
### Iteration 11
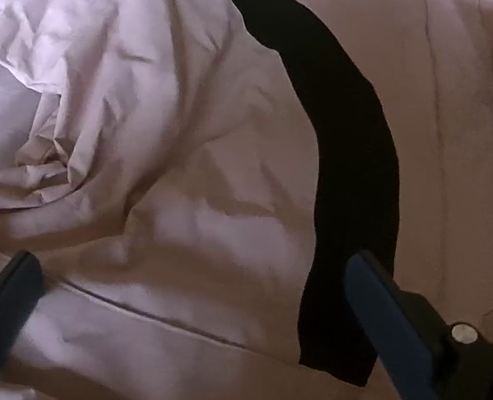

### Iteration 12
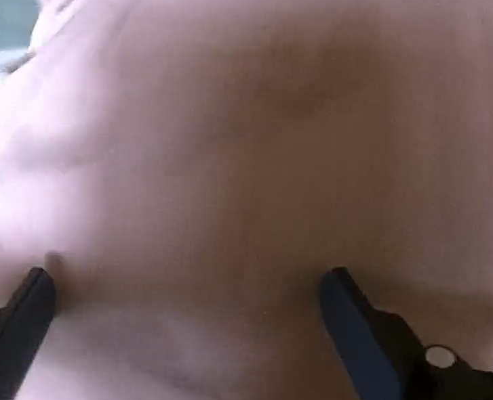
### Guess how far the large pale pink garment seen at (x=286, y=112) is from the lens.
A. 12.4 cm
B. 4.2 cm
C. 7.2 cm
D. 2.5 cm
A.

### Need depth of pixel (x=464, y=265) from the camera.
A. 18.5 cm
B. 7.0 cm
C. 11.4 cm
C.

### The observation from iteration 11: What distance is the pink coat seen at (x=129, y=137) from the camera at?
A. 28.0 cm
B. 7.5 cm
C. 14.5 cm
C.

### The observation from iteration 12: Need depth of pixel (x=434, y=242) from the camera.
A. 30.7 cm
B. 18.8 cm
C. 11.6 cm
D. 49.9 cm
C.

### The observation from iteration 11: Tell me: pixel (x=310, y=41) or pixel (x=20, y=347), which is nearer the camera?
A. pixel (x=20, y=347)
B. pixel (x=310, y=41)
A.

